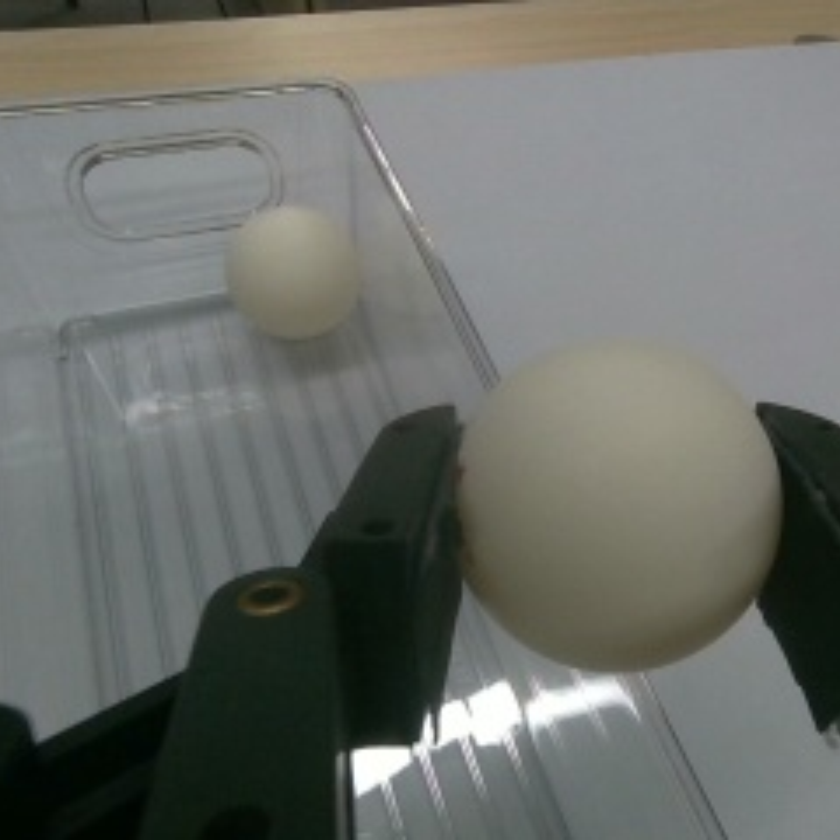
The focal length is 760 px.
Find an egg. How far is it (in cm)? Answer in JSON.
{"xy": [617, 495], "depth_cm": 7.2}
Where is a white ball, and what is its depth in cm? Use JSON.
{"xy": [292, 271], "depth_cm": 22.2}
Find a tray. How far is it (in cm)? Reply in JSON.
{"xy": [152, 435], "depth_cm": 22.2}
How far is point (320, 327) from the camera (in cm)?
23.5
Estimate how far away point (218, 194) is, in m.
0.28
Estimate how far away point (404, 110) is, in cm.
32.8
